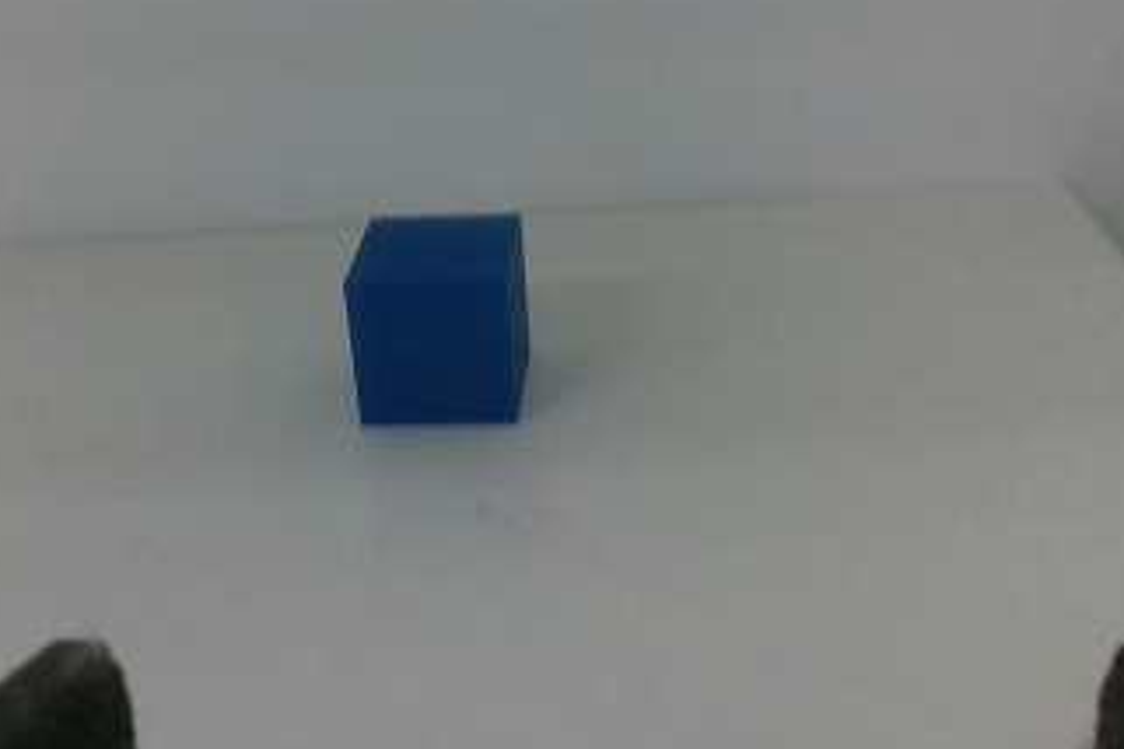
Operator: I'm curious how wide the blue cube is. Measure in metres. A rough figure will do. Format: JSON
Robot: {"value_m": 0.06}
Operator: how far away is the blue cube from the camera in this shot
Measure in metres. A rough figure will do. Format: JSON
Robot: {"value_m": 0.48}
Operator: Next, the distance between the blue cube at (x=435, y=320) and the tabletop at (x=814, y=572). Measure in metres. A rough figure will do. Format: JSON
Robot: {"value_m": 0.14}
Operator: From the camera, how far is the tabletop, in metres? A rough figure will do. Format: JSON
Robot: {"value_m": 0.41}
